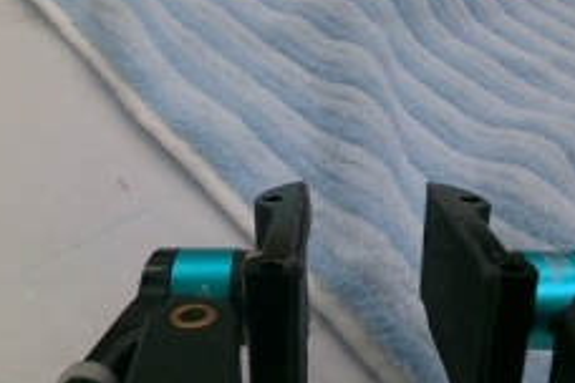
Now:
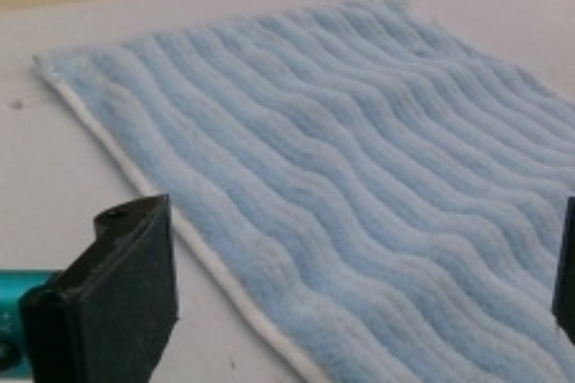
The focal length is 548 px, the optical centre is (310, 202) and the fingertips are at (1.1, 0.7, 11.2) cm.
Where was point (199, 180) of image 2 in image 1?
[208, 104]
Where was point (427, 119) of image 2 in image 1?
[472, 20]
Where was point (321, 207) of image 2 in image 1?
[353, 128]
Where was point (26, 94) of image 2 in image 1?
out of view
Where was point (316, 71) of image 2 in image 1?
out of view
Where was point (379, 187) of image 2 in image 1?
[415, 103]
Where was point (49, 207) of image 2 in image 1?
[26, 142]
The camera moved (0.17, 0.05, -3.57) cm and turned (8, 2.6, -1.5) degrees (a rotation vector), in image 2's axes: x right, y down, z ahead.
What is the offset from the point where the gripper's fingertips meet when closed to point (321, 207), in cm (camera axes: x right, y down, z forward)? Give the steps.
Same point in image 1: (353, 128)
Lens distortion: small
Without the rotation = (353, 128) rotated by (-8, -2.6, 1.5) degrees = (329, 206)
Parallax in x = 329 - 321 = 8 px, too small to triangulate
Depth by eye ≈ 22.1 cm
Right of the camera = (x - centre x) · depth / focal length = (321 - 310) · 22.1 / 548 = 0.4 cm
Down from the camera = (y - centre y) · depth / focal length = (207 - 202) · 22.1 / 548 = 0.2 cm
From the fingertips = (right, down, depth) - fingertips = (0.4, 0.2, 22.1) - (1.1, 0.7, 11.2) = (-0.7, -0.5, 10.9) cm
Between the fingers? no
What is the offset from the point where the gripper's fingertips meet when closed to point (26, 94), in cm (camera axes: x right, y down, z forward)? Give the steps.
Same point in image 1: out of view, so can't triangulate
Depth by eye ≈ 24.5 cm
Right of the camera = (x - centre x) · depth / focal length = (26 - 310) · 24.5 / 548 = -12.7 cm
Down from the camera = (y - centre y) · depth / focal length = (94 - 202) · 24.5 / 548 = -4.8 cm
From the fingertips = (right, down, depth) - fingertips = (-12.7, -4.8, 24.5) - (1.1, 0.7, 11.2) = (-13.8, -5.5, 13.3) cm
Between the fingers? no
